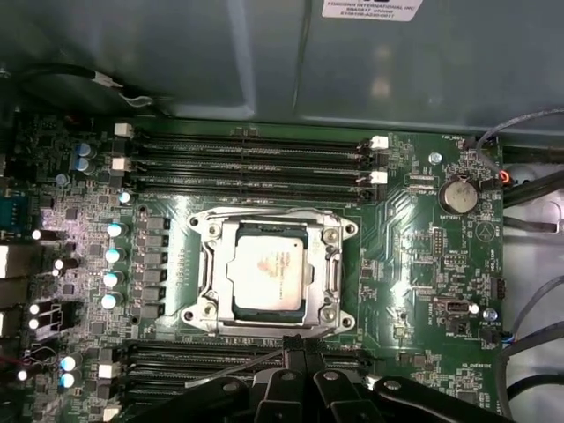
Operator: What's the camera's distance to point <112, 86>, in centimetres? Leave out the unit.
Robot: 17.8
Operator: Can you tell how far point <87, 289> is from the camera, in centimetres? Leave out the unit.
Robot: 20.6
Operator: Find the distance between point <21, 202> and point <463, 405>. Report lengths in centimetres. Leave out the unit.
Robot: 24.3
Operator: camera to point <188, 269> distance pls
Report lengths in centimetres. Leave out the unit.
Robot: 20.8
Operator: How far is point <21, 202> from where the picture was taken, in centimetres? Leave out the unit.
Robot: 20.7
